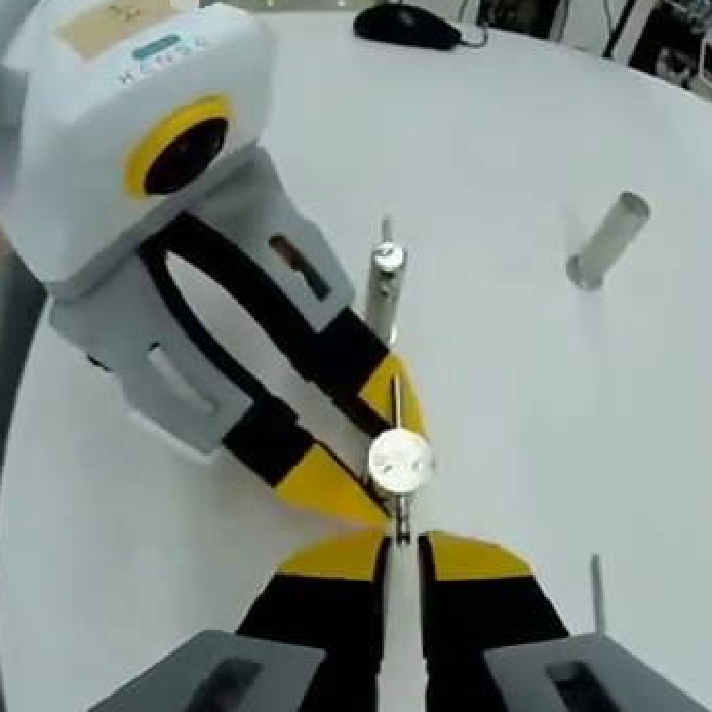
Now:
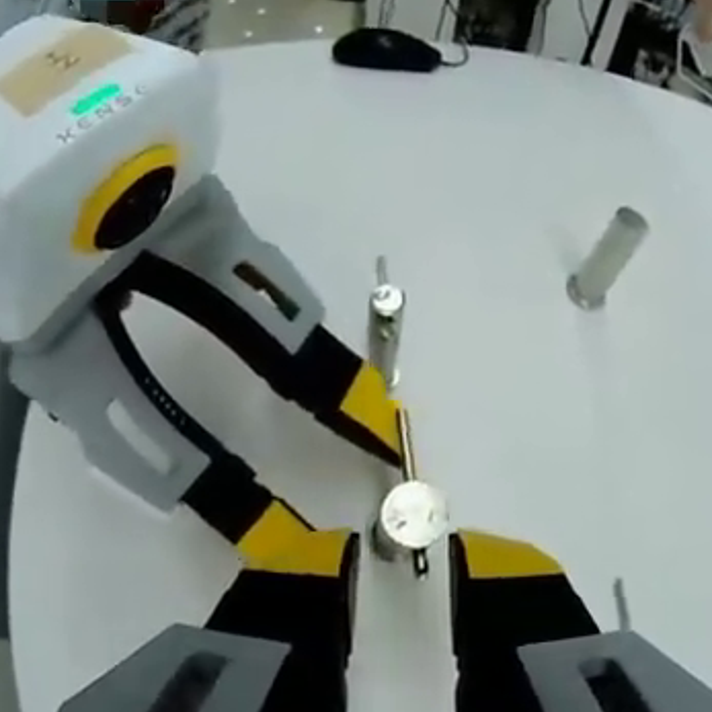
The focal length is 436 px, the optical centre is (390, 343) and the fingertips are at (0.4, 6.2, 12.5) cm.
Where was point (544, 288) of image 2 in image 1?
[546, 268]
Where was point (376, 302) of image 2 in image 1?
[379, 258]
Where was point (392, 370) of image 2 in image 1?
[390, 328]
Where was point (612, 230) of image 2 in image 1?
[614, 214]
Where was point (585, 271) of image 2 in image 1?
[586, 253]
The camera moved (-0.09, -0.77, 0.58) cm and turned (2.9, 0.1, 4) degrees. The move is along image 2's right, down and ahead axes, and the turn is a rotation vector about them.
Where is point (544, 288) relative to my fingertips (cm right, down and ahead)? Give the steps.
Match in image 1: (546, 268)
Lens distortion: too large to triangulate
Depth ≈ 24.1 cm
Right of the camera ≈ 8.9 cm
Down from the camera ≈ -3.2 cm
Offset = (right, down, depth) − fingertips = (8.9, -3.2, 24.1) − (0.4, 6.2, 12.5) = (8.5, -9.4, 11.6) cm
Is that point where the fingertips would close? no
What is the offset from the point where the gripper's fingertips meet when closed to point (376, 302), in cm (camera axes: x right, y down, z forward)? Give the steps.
Match in image 1: (379, 258)
Lens distortion: small
Without the rotation = (379, 258) rotated by (-2.9, -0.1, -4) degrees = (373, 282)
Parallax in y = 282 − 302 = -20 px
Pixels from centre = 282 − 343 = -61 px
Depth = (focal length × move down − pixels from centre × move ahead) / parallax = (436 × (-0.77) − (-61) × 0.58) / (-20) = (-335.72 − (-35.38)) / (-20) = -300.34 / (-20) = 15.0 cm
Right of the camera = (x − centre x) × depth / focal length = (376 − 390) × 15.0 / 436 = -0.5 cm
Down from the camera = (y − centre y) × depth / focal length = (302 − 343) × 15.0 / 436 = -1.4 cm
Offset = (right, down, depth) − fingertips = (-0.5, -1.4, 15.0) − (0.4, 6.2, 12.5) = (-0.9, -7.6, 2.5) cm
Is that point where the fingertips would close? no
